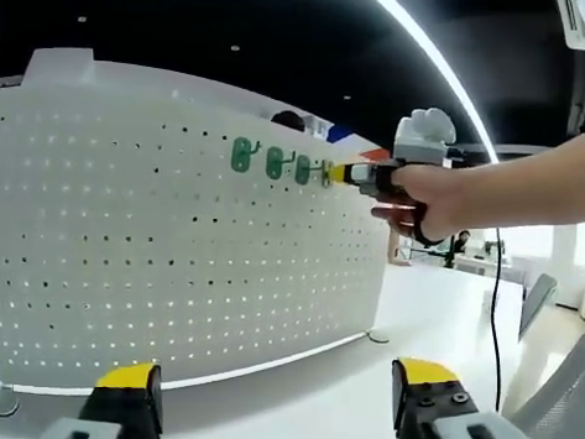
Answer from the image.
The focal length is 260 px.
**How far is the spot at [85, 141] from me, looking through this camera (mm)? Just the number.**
203

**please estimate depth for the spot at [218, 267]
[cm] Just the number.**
31.2

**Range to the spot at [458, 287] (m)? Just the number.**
1.102

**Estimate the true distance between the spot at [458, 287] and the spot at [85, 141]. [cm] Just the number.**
144.9

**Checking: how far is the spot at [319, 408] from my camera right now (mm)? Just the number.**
280

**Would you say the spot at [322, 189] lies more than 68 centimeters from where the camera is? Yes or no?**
no

